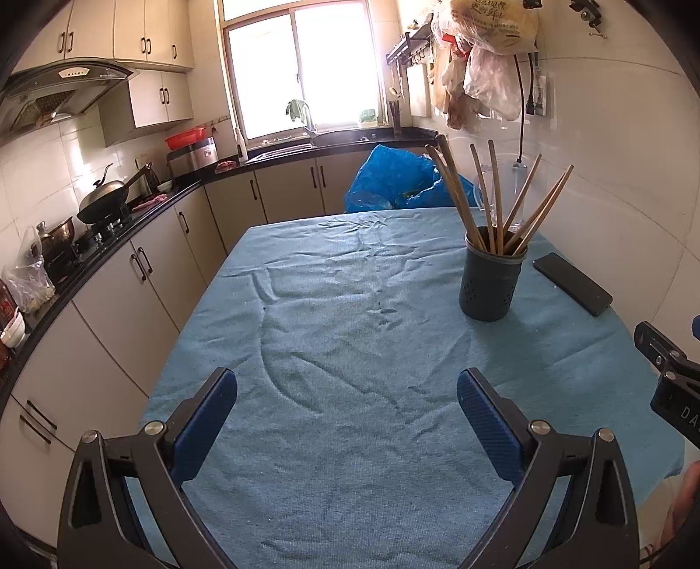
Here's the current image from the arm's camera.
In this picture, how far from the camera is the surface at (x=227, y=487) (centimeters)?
18.1
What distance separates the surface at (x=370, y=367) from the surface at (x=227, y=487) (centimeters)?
19.8
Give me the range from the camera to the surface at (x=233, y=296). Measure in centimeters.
42.4
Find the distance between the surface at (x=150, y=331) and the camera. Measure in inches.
35.9
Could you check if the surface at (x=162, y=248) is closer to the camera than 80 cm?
No
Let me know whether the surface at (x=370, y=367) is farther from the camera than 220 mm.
Yes
